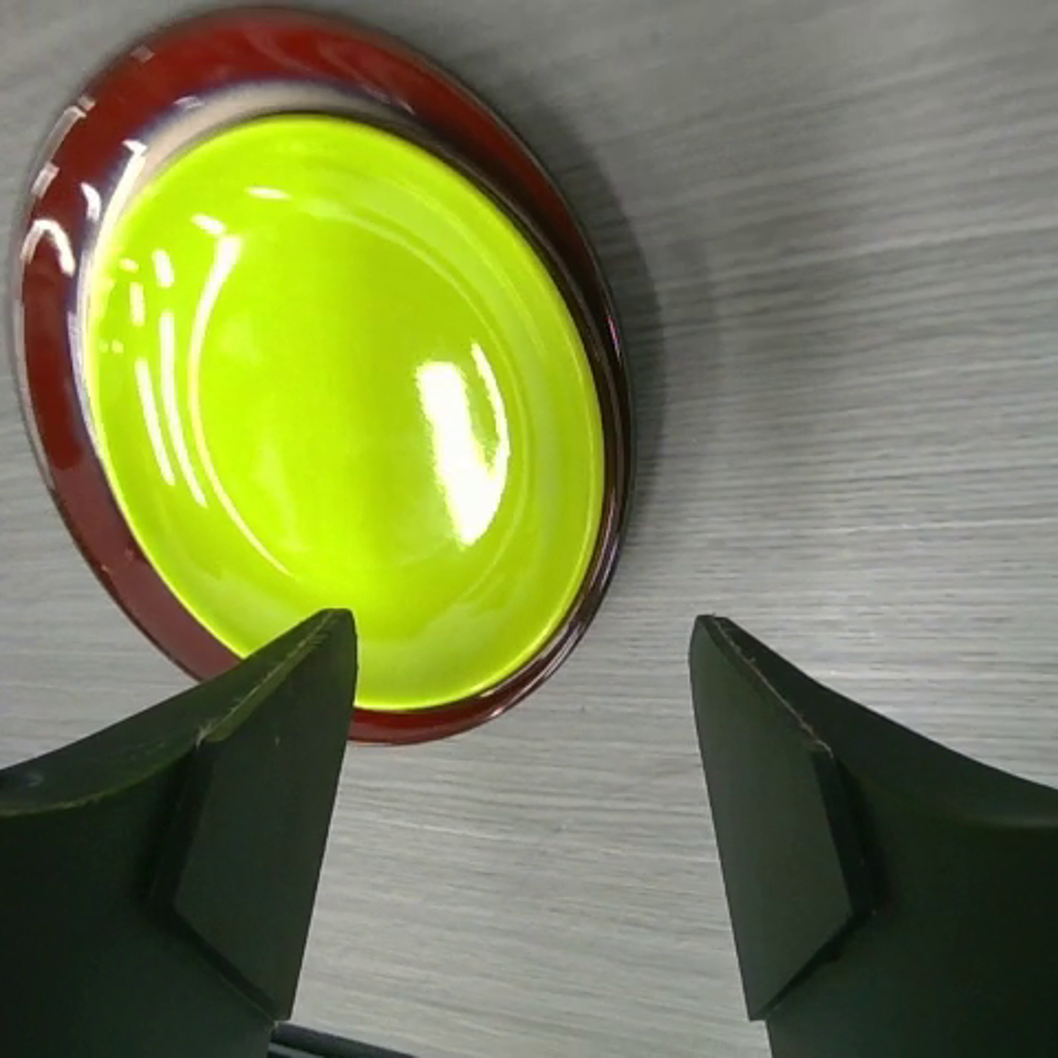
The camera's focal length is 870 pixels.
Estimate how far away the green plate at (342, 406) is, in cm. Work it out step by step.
Real size ≈ 14.7 cm
Edges: (210, 139), (485, 689)
Apparent size = √((485 - 210)² + (689 - 139)²) = 615 px
Depth = focal length · real size / apparent size = 870 · 14.7 / 615 = 20.8 cm
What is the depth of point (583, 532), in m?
0.196
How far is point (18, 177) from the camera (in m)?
0.271
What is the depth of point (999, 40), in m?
0.166
